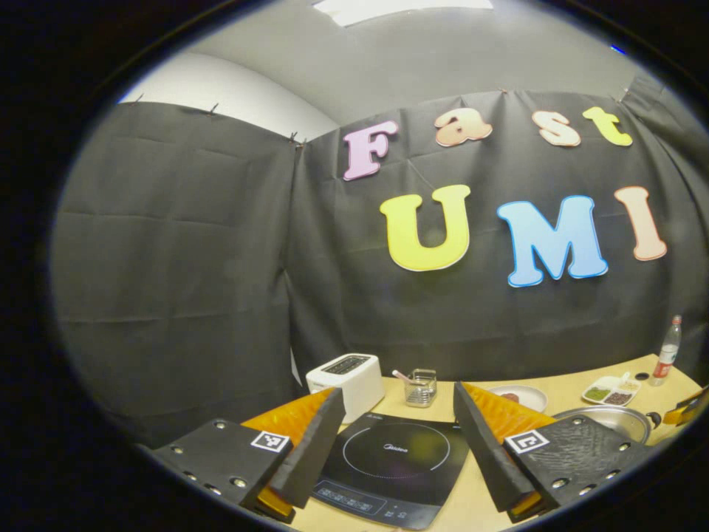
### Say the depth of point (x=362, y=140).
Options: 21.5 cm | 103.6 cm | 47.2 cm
103.6 cm

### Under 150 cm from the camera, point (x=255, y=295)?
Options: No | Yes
Yes

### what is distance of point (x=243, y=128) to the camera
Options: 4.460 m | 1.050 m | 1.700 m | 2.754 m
1.050 m

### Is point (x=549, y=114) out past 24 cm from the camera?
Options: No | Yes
Yes

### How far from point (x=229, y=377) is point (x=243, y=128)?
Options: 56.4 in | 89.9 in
56.4 in

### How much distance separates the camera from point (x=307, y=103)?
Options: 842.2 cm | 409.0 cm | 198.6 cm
198.6 cm

